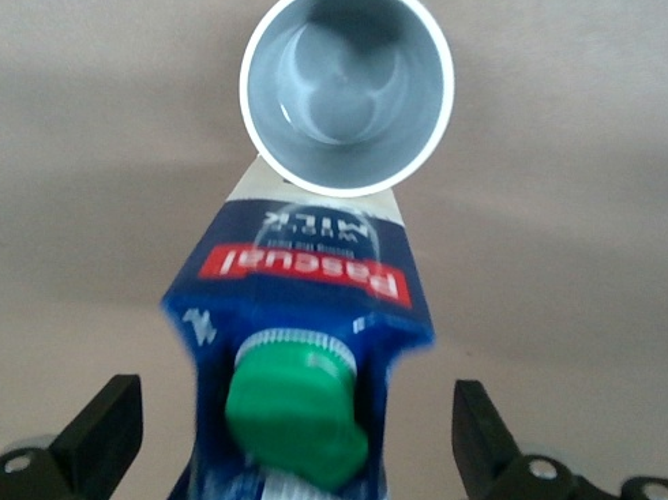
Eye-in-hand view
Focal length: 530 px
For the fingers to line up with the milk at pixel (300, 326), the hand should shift 0.1 inches to the right.
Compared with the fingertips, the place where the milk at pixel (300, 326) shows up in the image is higher.
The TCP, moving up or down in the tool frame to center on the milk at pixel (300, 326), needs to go 1.4 inches up.
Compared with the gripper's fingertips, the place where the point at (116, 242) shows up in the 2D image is higher.
